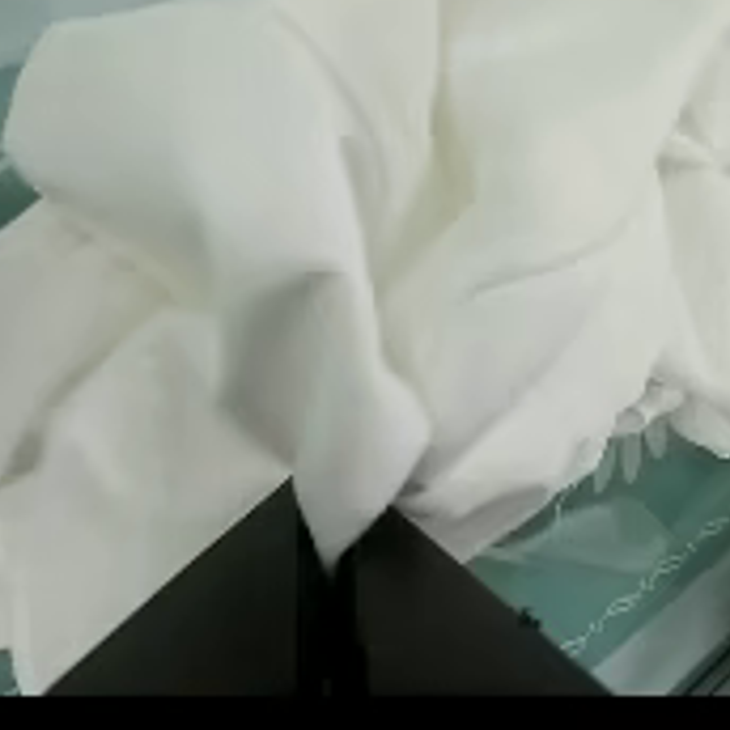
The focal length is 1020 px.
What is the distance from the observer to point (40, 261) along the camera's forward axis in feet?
0.721

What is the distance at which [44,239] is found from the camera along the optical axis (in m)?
0.220

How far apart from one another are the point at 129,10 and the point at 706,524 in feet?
1.116

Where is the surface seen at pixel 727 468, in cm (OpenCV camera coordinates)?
(16.1, 4.6, 45.8)

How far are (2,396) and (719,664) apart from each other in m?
0.387

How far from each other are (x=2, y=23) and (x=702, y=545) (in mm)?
365

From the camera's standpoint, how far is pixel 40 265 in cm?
22.0

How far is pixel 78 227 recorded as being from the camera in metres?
0.225

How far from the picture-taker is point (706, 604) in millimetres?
467

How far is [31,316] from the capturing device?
0.218 meters

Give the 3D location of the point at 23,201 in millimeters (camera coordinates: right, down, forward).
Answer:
(-74, -35, 218)

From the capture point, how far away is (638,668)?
0.434m

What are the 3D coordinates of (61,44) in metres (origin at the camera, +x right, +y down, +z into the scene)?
(-0.065, -0.069, 0.216)

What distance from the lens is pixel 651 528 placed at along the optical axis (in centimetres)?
42.1

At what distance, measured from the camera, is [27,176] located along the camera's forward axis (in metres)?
0.219

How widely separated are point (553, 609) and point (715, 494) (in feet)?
0.377
